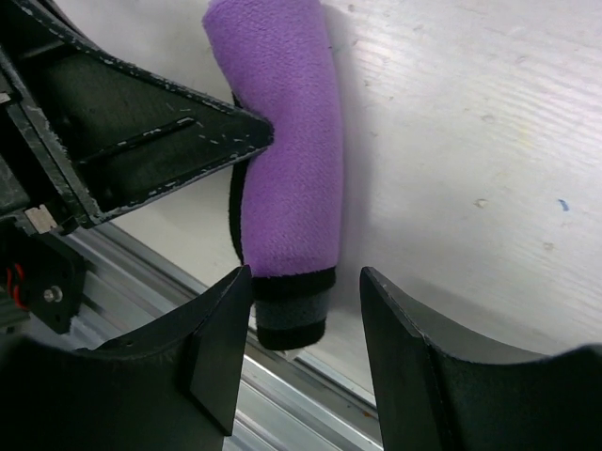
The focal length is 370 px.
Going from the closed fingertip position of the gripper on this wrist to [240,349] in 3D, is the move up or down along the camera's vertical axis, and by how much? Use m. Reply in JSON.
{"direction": "down", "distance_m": 0.022}

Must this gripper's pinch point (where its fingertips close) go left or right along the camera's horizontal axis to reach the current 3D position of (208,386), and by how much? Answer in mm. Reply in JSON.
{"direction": "left", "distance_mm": 22}

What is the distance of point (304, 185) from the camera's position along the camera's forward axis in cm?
15.8

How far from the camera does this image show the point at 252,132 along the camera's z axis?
0.519 feet

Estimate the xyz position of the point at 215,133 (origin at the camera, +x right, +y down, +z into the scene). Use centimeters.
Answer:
(-3.9, -4.1, 15.4)

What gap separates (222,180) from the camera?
0.217 m

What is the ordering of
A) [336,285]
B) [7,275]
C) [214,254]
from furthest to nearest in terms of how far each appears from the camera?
[7,275] > [214,254] > [336,285]

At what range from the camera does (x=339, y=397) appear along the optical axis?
209mm

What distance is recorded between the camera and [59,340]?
31.1 centimetres

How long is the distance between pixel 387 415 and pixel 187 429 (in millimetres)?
56

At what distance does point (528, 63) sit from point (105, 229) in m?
0.276

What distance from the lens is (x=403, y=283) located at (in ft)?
0.595

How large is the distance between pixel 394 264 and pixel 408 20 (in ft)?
0.365

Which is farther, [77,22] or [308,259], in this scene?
[77,22]

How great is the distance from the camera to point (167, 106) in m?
0.147

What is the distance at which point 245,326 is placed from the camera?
0.443 feet

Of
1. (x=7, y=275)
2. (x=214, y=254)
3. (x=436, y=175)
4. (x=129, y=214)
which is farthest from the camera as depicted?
(x=7, y=275)

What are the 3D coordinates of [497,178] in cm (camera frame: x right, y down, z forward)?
(8.0, -2.2, 15.7)

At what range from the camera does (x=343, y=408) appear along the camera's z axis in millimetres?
207

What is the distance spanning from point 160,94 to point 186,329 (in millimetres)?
103

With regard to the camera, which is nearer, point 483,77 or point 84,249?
point 483,77

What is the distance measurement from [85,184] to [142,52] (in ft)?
0.442

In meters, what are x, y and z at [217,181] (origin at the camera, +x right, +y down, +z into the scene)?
(-0.054, -0.029, 0.219)

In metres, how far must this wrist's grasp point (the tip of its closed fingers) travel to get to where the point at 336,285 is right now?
0.052

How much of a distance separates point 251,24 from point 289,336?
0.429 ft

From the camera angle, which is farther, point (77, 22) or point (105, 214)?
point (77, 22)

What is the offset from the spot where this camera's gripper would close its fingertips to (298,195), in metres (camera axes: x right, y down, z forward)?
(-0.003, -0.033, 0.009)
